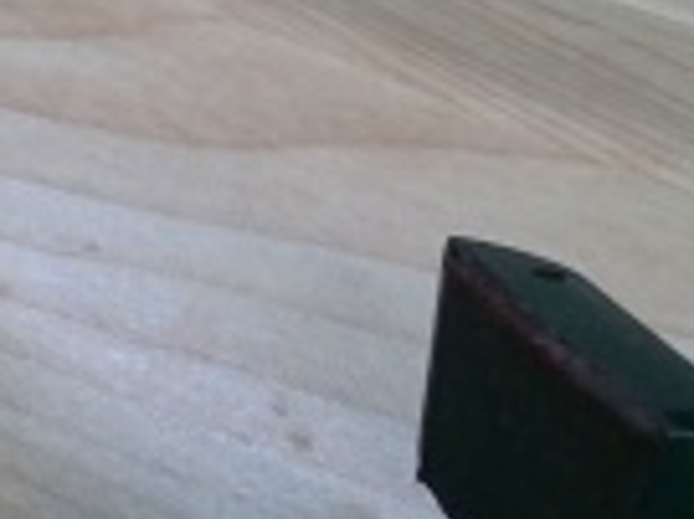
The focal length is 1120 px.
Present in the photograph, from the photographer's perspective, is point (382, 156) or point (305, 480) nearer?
point (305, 480)

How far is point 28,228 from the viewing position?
142mm

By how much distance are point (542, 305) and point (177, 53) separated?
0.085 metres

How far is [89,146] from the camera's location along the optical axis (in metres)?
0.150

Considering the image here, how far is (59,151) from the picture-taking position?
14.9 cm

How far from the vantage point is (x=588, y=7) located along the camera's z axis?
17.2 centimetres

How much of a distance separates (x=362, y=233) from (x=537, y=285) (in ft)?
0.171

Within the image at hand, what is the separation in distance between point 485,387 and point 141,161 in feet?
0.230

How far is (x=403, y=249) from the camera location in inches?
5.76

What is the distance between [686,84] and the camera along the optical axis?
165 millimetres

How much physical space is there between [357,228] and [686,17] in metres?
0.060

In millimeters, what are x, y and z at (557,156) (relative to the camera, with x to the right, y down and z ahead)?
(26, -13, 157)

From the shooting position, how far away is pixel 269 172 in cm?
15.1

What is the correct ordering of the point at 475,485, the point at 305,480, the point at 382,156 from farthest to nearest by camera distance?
1. the point at 382,156
2. the point at 305,480
3. the point at 475,485

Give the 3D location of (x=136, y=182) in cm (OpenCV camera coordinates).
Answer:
(-2.8, -1.0, 14.8)

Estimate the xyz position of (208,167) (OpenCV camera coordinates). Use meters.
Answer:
(-0.019, -0.012, 0.150)

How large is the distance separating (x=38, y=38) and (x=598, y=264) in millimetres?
83

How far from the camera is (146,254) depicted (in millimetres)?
142

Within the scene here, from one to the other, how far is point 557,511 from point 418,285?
59mm

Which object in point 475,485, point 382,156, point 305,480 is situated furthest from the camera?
point 382,156

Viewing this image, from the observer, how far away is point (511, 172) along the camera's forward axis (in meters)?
0.155

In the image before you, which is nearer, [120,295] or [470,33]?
[120,295]

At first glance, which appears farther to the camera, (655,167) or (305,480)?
(655,167)
